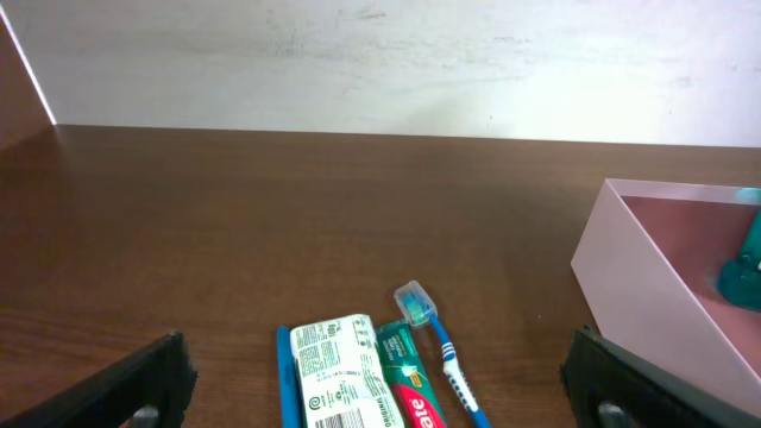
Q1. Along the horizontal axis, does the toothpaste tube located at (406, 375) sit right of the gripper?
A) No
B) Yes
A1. B) Yes

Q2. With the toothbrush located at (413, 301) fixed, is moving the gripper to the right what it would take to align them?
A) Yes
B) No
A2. A) Yes

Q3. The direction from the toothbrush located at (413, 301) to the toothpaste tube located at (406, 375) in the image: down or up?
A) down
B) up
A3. A) down

